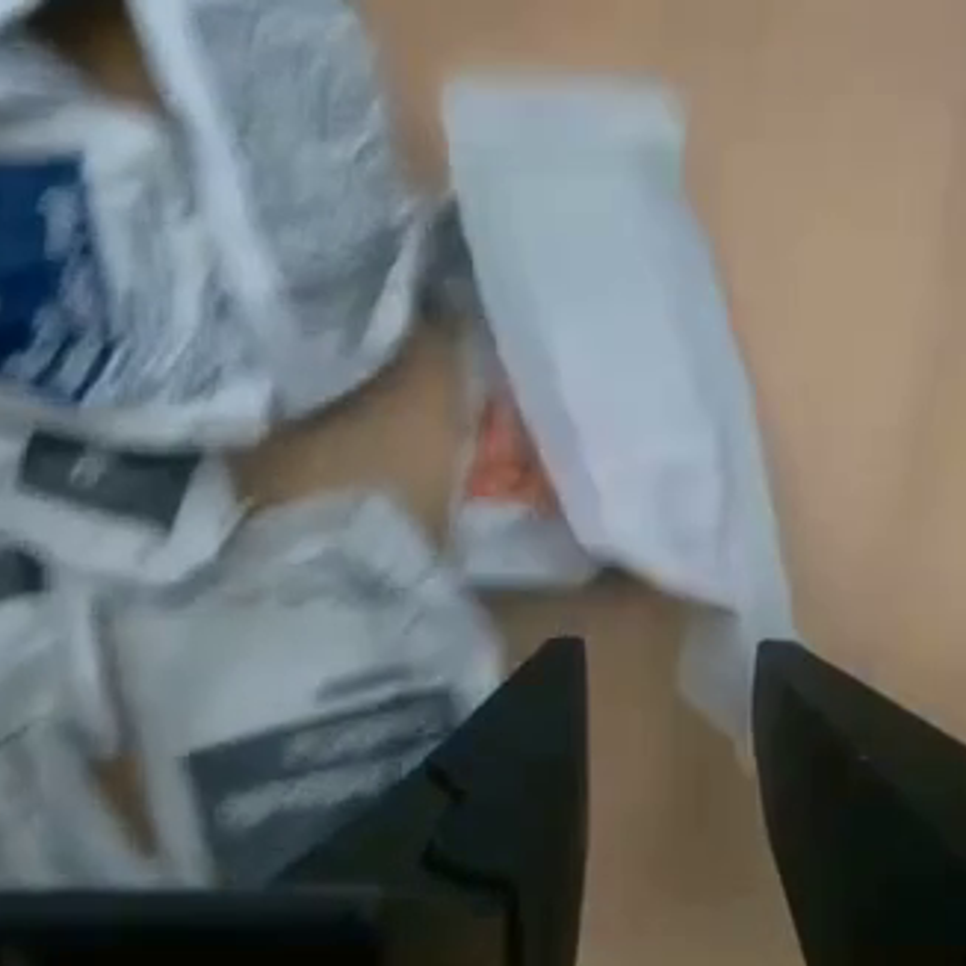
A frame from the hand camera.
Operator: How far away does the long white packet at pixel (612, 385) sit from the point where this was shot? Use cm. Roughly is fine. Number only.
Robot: 12
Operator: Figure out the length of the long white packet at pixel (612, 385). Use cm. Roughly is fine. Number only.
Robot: 9
